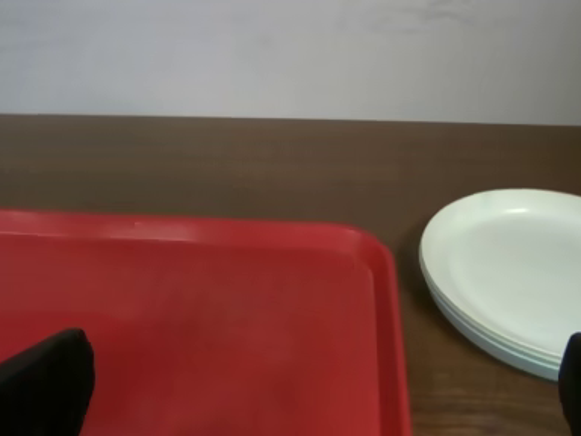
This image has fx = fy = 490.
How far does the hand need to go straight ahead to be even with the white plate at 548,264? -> 0.243 m
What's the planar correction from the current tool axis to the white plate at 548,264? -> 0.170 m right, 0.145 m down
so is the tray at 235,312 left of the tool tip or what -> yes
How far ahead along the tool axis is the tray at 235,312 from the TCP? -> 0.191 m
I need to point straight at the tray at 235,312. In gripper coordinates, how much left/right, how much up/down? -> 0.061 m left, 0.149 m down
